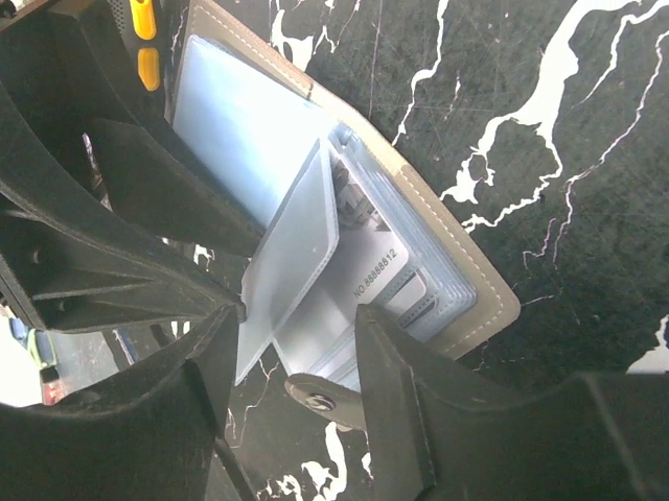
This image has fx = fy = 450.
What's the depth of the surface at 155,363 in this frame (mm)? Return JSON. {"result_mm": 90}
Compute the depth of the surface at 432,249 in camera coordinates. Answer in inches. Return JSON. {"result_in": 5.6}
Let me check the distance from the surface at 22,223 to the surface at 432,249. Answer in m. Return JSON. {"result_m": 0.134}
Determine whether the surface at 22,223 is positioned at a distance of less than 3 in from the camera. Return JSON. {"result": false}
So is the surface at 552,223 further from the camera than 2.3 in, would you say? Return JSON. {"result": true}
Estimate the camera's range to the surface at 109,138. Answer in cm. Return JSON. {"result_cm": 17.3}
